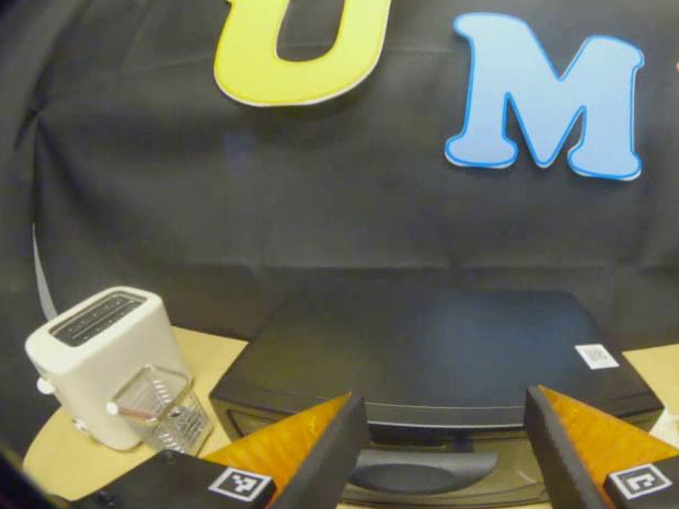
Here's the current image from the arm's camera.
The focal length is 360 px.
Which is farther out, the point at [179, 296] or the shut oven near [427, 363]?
point at [179, 296]
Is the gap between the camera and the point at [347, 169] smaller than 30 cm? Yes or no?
No
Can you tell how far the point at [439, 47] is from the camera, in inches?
17.1
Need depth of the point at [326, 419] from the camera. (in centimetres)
12.7
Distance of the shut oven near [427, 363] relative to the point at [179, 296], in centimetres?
53.7
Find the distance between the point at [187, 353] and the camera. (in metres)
0.570
